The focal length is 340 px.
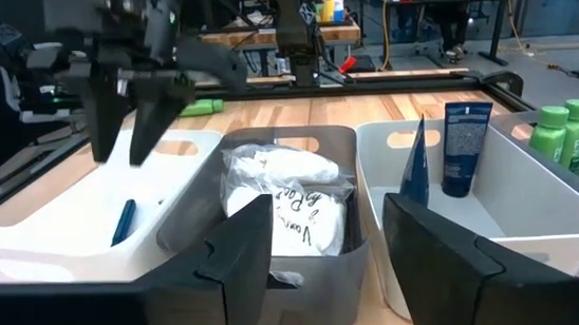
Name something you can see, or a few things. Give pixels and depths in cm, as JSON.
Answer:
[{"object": "small dark tube", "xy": [460, 146], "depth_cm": 34.2}]

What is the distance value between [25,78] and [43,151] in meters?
2.352

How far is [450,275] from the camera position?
6.8 cm

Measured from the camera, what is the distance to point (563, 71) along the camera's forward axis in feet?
11.214

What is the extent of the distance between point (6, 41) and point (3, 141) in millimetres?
2367

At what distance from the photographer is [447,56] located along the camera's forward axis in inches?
147.61

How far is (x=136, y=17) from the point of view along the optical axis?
0.261 meters

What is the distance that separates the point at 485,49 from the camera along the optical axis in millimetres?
4187

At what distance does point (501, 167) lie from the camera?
31.5 cm

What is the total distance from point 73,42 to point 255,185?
7.28 inches

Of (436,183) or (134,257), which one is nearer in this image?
(134,257)

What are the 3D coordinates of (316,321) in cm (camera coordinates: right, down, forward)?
(1.8, 10.4, 22.7)

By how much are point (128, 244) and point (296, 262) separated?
0.368 ft

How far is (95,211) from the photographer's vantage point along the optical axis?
0.368 m

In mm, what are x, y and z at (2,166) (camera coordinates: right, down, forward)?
(-2061, 25, 2536)

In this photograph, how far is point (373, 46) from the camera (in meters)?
4.042

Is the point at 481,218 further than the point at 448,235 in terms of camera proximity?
Yes

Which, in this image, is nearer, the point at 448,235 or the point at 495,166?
the point at 448,235
